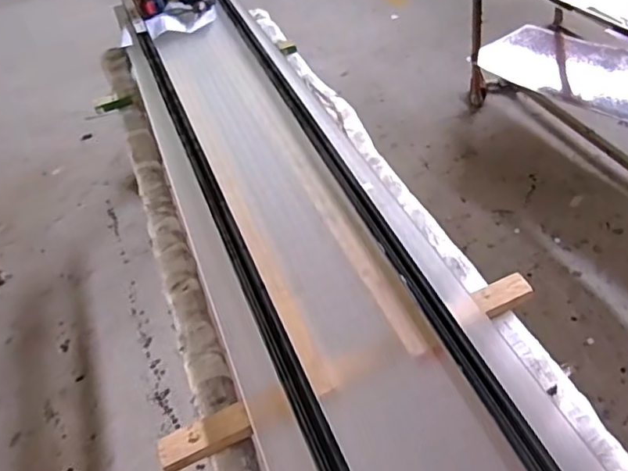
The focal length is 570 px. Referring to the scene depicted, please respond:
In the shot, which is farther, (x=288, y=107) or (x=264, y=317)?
(x=288, y=107)

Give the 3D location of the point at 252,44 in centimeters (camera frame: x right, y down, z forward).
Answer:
(-17.7, -57.1, 168.0)

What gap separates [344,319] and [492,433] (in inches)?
11.49

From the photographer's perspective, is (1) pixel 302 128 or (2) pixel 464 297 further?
(1) pixel 302 128

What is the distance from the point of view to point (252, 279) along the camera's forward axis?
3.387 ft

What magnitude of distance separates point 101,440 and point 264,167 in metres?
1.138

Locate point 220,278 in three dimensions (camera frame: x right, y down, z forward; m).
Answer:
(-0.160, 0.072, 1.070)

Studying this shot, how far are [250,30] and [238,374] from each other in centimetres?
118.4

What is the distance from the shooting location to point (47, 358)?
220.0 cm

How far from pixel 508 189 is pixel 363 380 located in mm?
1691

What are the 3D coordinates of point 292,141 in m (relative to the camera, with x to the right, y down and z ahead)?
(-0.045, -0.218, 1.308)

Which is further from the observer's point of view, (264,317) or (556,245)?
(556,245)

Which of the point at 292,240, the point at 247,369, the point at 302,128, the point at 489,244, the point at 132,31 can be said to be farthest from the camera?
the point at 489,244

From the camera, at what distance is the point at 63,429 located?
77.91 inches

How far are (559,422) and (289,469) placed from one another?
0.367 meters

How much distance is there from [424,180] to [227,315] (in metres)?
1.610

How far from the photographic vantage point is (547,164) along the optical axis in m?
2.366

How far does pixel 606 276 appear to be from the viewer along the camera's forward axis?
1914 millimetres

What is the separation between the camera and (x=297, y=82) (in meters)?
1.476

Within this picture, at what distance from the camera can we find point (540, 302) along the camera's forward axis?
1871 millimetres

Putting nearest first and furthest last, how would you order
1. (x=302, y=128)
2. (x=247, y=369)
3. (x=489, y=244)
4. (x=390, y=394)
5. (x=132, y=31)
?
1. (x=390, y=394)
2. (x=247, y=369)
3. (x=302, y=128)
4. (x=132, y=31)
5. (x=489, y=244)

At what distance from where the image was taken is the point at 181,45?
1.750 m

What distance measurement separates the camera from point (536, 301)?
6.085ft
